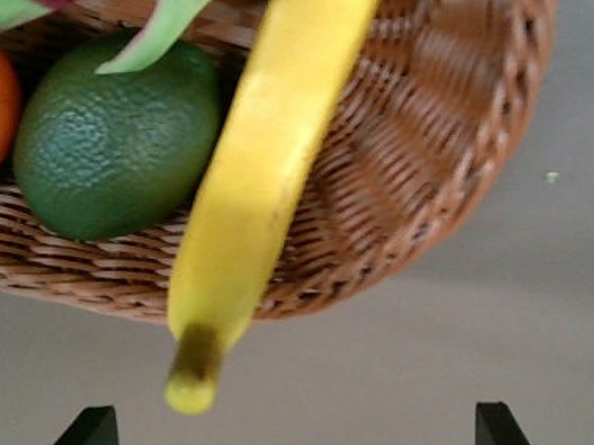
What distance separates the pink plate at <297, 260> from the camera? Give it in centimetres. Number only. Pink plate not visible
